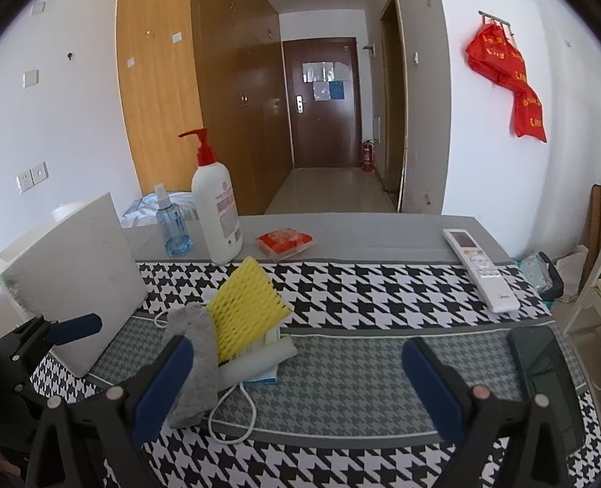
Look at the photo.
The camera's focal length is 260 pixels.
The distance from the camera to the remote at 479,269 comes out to 10.9 in.
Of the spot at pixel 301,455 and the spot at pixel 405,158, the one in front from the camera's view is the spot at pixel 301,455.
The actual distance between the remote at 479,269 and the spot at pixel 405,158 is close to 70.7 in.
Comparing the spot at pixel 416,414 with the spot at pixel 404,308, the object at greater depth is the spot at pixel 404,308.
